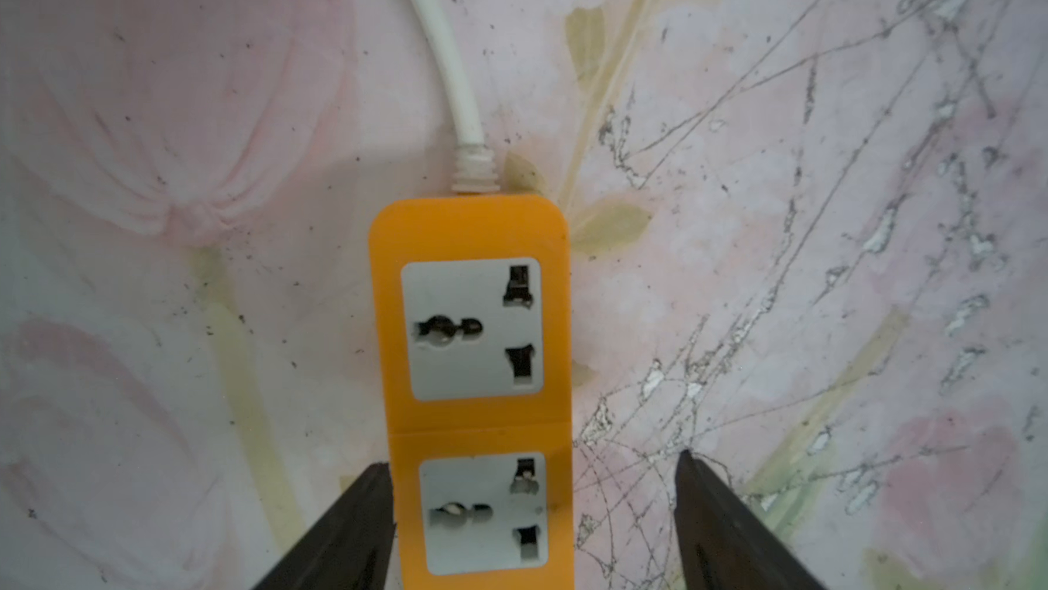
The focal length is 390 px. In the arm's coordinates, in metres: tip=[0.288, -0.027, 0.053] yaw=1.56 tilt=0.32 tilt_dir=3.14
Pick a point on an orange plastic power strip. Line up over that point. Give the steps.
Orange plastic power strip: pixel (468, 226)
Where the gripper would land: (536, 464)
Error right in the image ≈ -0.016 m
Error up in the image ≈ 0.059 m
Image right, in the arm's axes = (cos(yaw), sin(yaw)) = (cos(1.56), sin(1.56)) = (0.011, 1.000)
Image up, in the arm's axes = (-sin(yaw), cos(yaw)) = (-1.000, 0.011)
Move = error right * image right + error up * image up = -0.016 * (0.011, 1.000) + 0.059 * (-1.000, 0.011) = (-0.059, -0.015) m
Goal = tip + move = (0.288, -0.027) + (-0.059, -0.015) = (0.229, -0.042) m
Distance to move = sqrt((-0.059)^2 + (-0.015)^2) = 0.061 m
Lined up before moving (within 0.02 m)? 0.061 >= 0.02, so no
